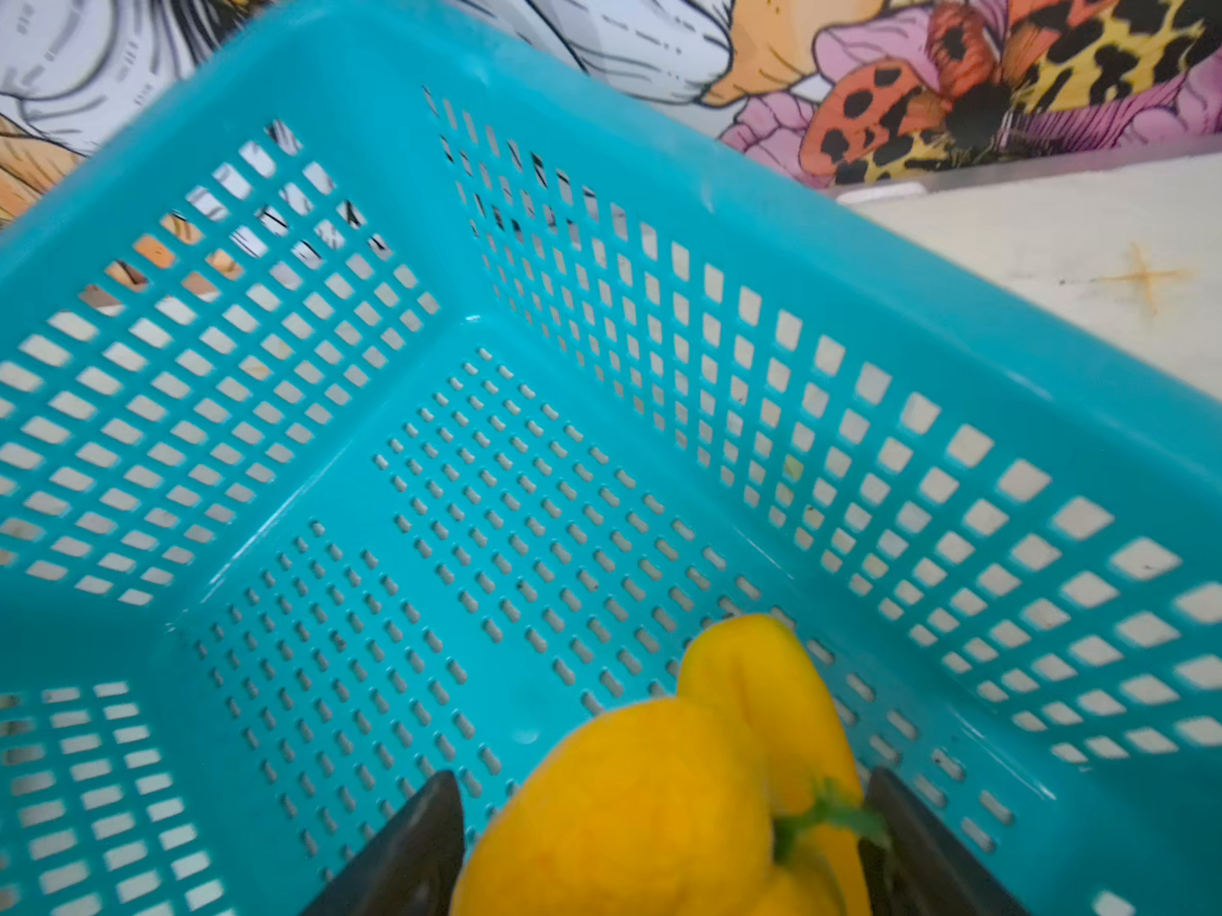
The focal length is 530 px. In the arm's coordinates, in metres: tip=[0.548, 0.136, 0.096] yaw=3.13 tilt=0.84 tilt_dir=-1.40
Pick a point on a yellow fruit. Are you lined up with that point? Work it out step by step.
Yellow fruit: pixel (746, 668)
Where the gripper would land if lowered straight down: (705, 760)
Gap right in the image ≈ 0.016 m
Gap up in the image ≈ 0.023 m
Image right, in the arm's axes = (cos(yaw), sin(yaw)) = (cos(3.13), sin(3.13)) = (-1.000, 0.012)
Image up, in the arm's axes = (-sin(yaw), cos(yaw)) = (-0.012, -1.000)
Move = gap right * image right + gap up * image up = 0.016 * (-1.000, 0.012) + 0.023 * (-0.012, -1.000) = (-0.016, -0.023) m
Goal = tip + move = (0.548, 0.136) + (-0.016, -0.023) = (0.532, 0.113) m
Distance to move = sqrt((-0.016)^2 + (-0.023)^2) = 0.028 m
Lined up (within 0.02 m)? 0.028 >= 0.02, so no
